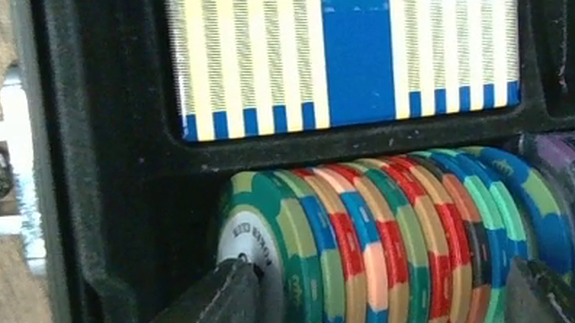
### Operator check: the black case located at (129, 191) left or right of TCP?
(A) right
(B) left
B

